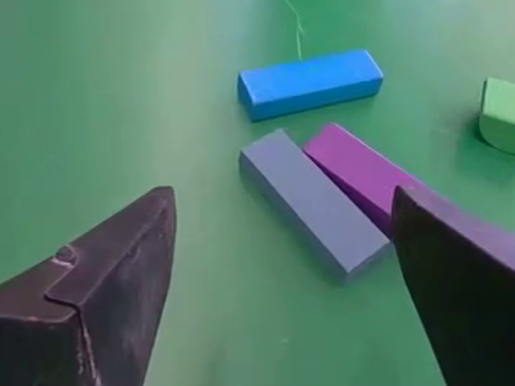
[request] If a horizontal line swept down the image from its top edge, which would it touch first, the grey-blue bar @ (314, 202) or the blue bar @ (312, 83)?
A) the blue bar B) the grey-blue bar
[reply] A)
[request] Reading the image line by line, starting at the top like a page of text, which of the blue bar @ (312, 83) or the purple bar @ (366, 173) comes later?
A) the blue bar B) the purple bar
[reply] B)
